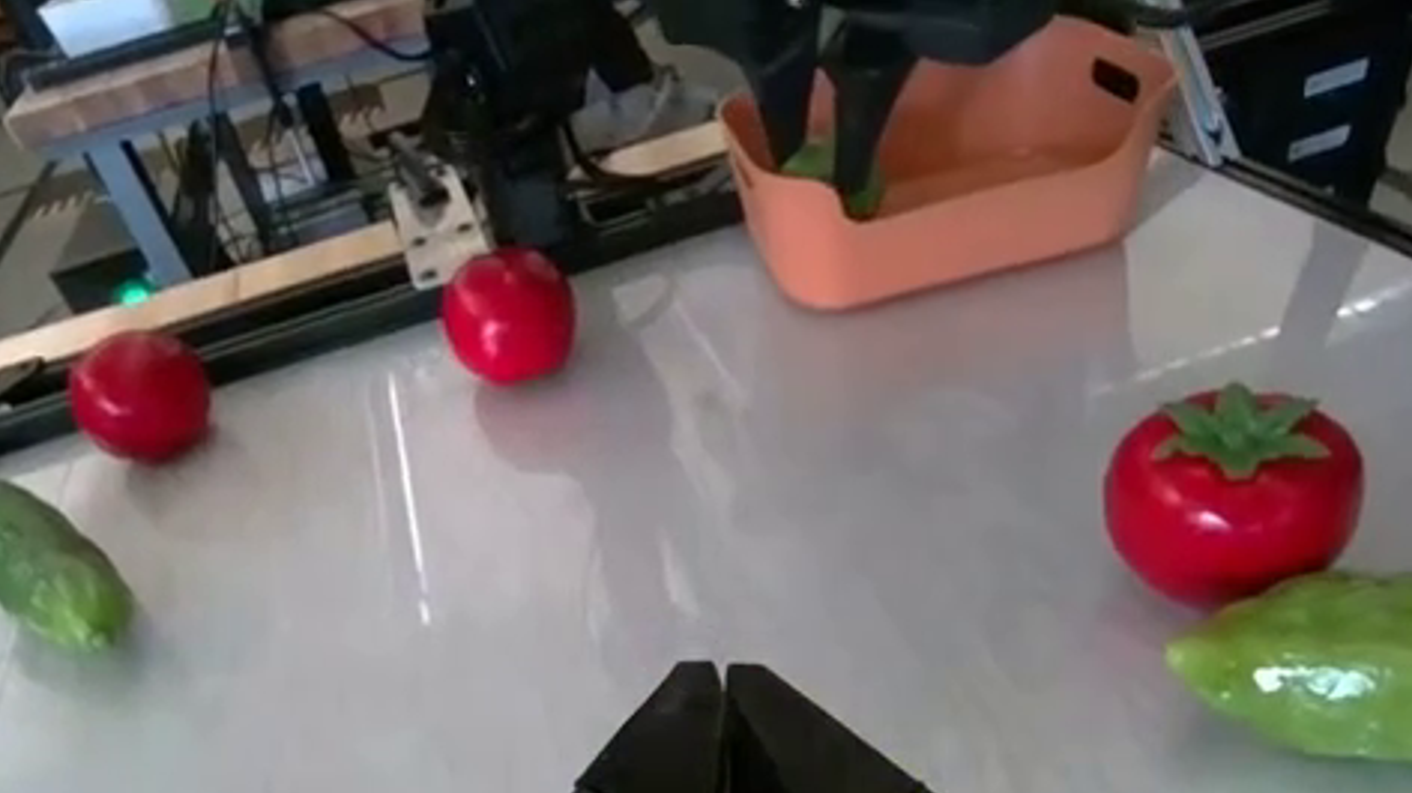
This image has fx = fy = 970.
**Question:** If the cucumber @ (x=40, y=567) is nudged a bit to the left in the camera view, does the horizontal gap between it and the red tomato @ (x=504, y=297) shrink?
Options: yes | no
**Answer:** no

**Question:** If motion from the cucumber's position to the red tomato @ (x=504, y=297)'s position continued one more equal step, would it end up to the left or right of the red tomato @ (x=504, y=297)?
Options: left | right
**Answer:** right

